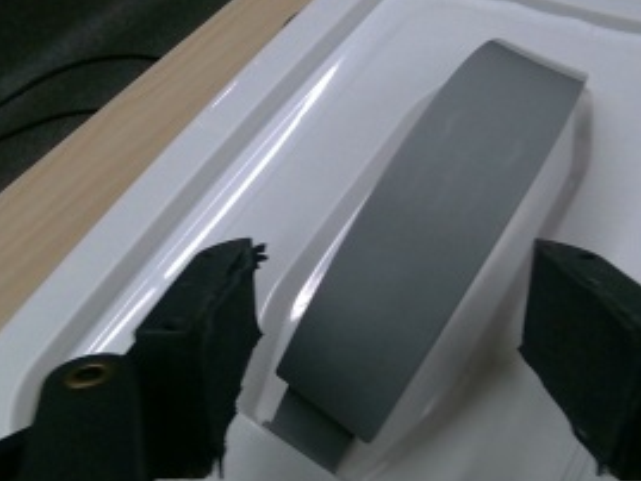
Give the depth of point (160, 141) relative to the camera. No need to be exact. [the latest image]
36 cm
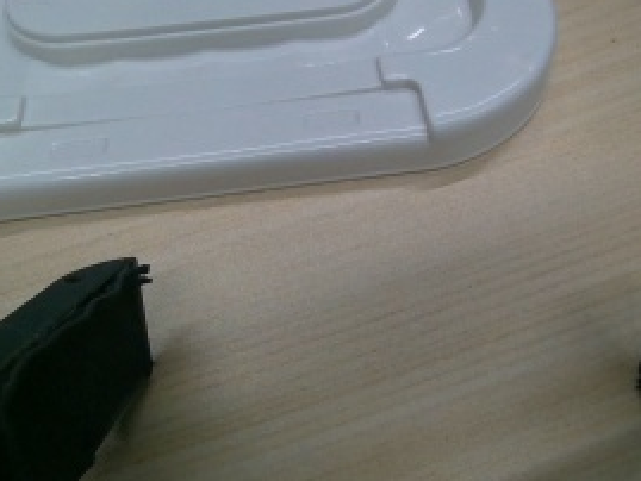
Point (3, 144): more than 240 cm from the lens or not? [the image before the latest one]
nope
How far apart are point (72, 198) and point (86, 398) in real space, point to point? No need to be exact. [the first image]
31 cm
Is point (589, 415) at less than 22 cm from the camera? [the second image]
yep
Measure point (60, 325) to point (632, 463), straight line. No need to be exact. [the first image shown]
24 cm
